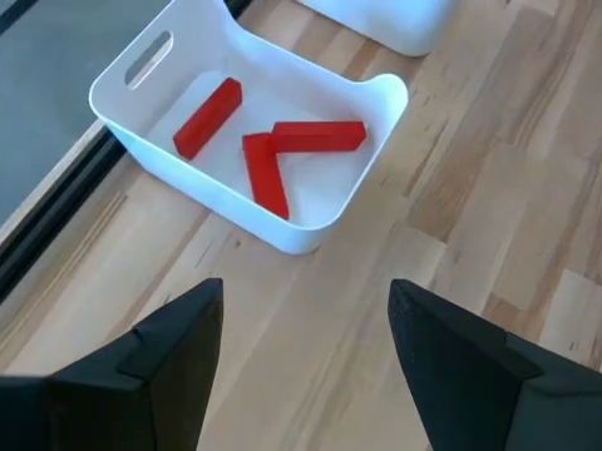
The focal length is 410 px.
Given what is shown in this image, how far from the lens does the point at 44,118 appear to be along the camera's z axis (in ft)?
4.507

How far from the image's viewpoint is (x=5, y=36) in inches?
59.12

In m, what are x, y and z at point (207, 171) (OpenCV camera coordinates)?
(-0.080, -0.046, 0.342)

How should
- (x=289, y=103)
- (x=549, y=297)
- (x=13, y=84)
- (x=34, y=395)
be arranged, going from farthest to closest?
(x=13, y=84) → (x=289, y=103) → (x=549, y=297) → (x=34, y=395)

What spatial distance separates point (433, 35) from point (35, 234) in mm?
384

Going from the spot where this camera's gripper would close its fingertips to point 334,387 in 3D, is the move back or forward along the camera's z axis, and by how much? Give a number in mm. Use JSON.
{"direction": "forward", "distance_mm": 180}

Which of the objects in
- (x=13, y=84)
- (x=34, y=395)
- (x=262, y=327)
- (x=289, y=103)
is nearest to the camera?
(x=34, y=395)

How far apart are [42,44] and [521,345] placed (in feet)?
6.246

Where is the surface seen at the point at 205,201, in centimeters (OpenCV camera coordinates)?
(-7.6, -1.9, 31.7)

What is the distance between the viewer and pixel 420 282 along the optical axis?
0.322 metres

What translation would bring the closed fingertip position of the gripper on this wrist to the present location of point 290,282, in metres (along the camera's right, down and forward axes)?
(-0.012, 0.024, 0.206)

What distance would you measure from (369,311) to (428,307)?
228 millimetres

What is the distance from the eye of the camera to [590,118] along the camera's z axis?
38.8 centimetres

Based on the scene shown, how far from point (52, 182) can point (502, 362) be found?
353mm

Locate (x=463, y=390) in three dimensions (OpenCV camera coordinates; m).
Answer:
(0.029, 0.030, 0.075)

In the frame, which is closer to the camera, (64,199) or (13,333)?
(13,333)

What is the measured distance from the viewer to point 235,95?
0.351m

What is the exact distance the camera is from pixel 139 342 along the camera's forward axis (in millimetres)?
67

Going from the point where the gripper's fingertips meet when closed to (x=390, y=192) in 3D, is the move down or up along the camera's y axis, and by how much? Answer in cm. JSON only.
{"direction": "up", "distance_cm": 4.8}

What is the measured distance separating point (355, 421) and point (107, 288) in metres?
0.208

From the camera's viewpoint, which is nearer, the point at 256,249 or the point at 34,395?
the point at 34,395

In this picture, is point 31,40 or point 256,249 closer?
point 256,249

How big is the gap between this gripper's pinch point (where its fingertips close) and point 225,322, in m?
0.208

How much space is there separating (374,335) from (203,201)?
0.167m

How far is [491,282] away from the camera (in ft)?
1.066

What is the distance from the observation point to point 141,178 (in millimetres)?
340

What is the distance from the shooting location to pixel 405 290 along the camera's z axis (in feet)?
0.325
